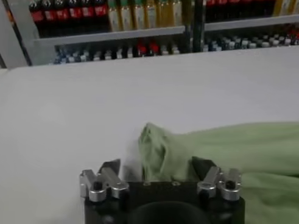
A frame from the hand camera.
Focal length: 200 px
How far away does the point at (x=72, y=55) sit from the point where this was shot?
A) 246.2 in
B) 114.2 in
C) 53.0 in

C) 53.0 in

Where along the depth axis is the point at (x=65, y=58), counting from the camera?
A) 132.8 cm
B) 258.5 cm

A) 132.8 cm

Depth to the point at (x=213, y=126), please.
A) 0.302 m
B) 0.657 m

A) 0.302 m

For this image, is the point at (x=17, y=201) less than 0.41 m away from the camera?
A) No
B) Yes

B) Yes

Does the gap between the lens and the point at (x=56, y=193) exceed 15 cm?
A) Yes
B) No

A) Yes

